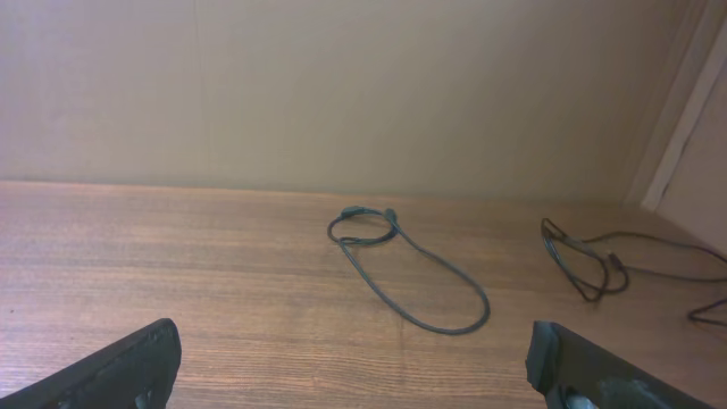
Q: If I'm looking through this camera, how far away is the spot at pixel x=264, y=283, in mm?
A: 405 millimeters
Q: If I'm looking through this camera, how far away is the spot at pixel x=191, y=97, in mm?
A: 573 millimeters
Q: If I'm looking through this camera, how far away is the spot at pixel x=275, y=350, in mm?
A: 323 millimeters
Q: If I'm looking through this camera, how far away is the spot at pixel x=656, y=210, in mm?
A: 651 millimeters
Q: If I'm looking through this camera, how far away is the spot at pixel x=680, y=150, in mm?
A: 609 millimeters
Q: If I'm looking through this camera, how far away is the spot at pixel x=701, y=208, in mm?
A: 570 millimeters
